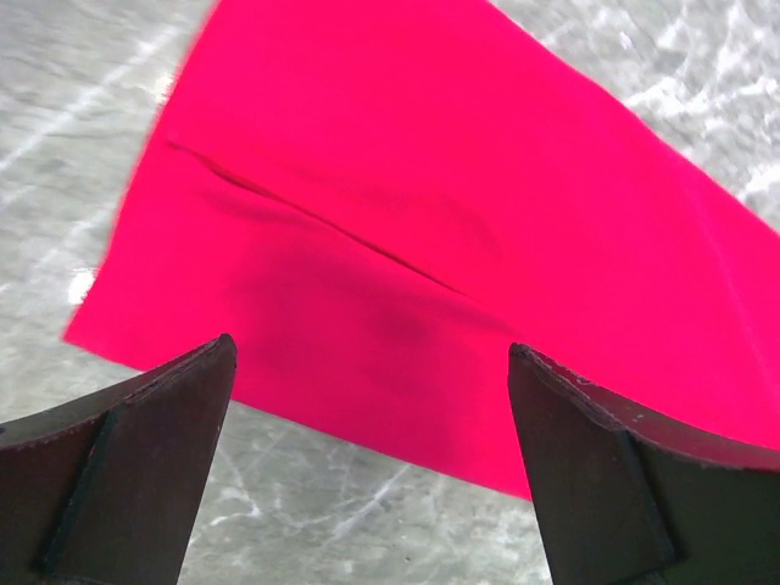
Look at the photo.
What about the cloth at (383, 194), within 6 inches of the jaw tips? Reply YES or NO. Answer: YES
